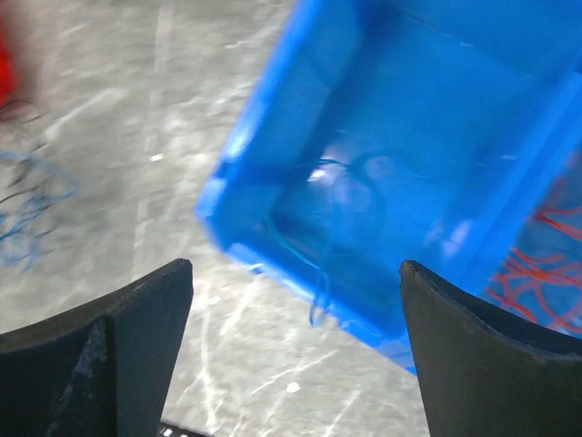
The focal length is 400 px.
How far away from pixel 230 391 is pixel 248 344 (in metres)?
0.052

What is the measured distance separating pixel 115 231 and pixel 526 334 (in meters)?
0.384

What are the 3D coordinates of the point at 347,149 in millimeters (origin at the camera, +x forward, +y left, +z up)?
(320, -47, 56)

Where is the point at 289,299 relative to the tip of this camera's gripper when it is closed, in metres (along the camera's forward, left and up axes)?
(0.199, 0.002, -0.053)

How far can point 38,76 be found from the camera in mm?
400

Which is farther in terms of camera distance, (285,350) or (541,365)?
(285,350)

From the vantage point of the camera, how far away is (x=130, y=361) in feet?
0.325

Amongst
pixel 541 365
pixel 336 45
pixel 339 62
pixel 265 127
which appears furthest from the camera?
pixel 339 62

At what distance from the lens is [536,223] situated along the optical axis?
28.3cm

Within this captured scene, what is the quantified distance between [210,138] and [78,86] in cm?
14.9

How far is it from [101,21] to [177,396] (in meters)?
0.365

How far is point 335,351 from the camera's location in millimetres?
341

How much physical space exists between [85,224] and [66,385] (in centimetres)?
36.4

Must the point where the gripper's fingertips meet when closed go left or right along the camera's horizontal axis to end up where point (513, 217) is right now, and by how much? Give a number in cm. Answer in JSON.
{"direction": "right", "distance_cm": 11.1}

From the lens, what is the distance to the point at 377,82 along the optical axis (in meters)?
0.309

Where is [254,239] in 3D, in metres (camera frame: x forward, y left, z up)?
(0.313, 0.029, -0.017)

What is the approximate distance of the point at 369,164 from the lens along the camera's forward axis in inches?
12.47

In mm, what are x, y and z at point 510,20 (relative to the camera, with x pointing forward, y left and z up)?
(227, -131, 118)

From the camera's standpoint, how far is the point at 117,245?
1.285 feet

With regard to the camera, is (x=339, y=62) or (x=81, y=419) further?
(x=339, y=62)

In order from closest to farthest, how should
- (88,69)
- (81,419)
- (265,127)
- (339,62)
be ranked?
(81,419), (265,127), (339,62), (88,69)

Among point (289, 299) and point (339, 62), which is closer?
point (339, 62)

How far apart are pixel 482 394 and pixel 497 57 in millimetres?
281

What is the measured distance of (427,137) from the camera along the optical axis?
0.303 metres

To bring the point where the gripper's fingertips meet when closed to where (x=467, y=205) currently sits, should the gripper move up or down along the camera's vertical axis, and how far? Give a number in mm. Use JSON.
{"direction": "up", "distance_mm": 26}

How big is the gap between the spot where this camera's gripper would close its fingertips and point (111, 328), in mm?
73

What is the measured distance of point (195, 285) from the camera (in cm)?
37.2
